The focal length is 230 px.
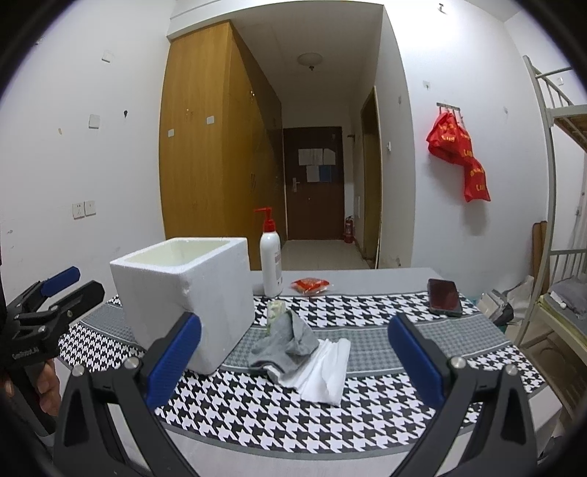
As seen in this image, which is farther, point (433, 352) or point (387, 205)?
point (387, 205)

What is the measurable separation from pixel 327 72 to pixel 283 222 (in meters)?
2.531

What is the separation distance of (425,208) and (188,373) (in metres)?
1.469

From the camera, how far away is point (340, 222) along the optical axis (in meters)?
4.000

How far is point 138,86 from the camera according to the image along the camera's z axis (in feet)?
3.330

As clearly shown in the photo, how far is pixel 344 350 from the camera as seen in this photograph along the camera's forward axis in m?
0.299

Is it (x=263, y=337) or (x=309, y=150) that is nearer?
(x=263, y=337)

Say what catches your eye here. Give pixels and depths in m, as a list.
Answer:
- grey sock [284,339]: 0.309 m
- small greenish packet [275,310]: 0.340 m
- phone [444,296]: 0.418 m
- white tissue [325,371]: 0.269 m
- red packet [310,285]: 0.514 m
- pump bottle [270,257]: 0.484 m

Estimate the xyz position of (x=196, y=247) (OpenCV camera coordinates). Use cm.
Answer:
(-18.7, -0.3, 40.0)

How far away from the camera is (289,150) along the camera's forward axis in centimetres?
376.0

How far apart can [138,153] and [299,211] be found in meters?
3.065

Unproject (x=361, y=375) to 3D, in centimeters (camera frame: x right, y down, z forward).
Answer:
(9.3, 17.4, 26.7)

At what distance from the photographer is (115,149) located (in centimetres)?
99.2

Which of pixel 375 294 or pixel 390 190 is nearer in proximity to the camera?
pixel 375 294

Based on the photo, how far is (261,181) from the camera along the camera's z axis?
246.3 centimetres

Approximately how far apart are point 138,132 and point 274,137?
2221 millimetres

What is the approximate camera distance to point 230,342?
324 millimetres

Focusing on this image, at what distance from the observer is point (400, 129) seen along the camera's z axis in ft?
4.384
